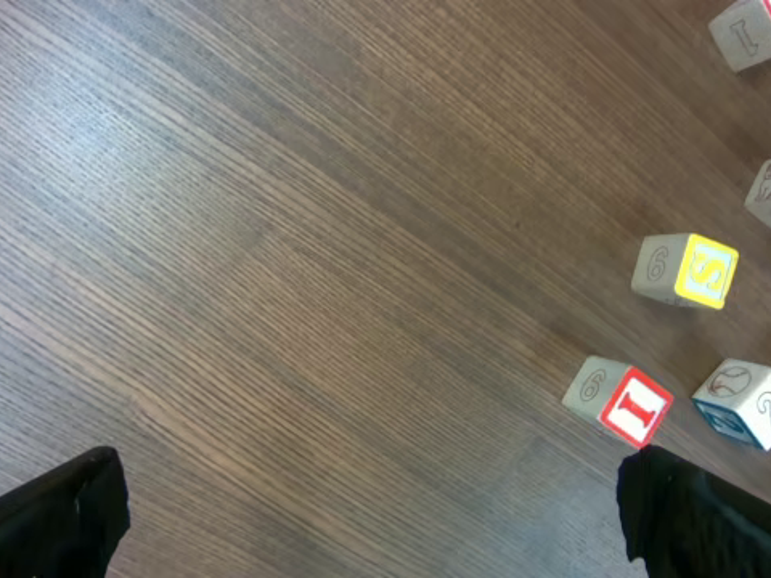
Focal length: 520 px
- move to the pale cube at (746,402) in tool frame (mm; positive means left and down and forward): -178, 88, 133
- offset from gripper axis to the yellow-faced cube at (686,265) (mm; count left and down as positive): -141, 23
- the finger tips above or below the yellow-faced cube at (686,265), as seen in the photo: below
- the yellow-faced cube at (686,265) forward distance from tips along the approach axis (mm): 150
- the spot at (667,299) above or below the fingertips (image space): above
